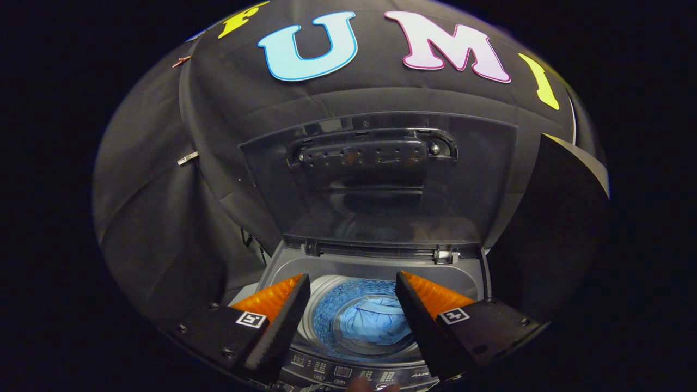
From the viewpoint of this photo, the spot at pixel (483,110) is 34.6 cm away.
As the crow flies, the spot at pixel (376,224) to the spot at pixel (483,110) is 50.0 cm.
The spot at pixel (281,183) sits 23.6 cm from the camera.
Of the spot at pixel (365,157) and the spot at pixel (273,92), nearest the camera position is the spot at pixel (365,157).
